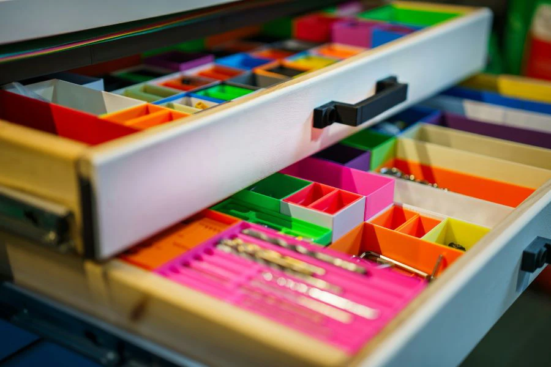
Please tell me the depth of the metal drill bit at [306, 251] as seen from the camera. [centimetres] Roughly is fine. 71
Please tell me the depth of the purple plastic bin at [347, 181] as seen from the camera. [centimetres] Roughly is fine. 89
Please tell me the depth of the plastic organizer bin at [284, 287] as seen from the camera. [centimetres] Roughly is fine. 68
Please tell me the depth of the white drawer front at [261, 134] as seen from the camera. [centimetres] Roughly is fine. 78
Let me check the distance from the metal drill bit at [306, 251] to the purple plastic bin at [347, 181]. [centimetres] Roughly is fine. 19
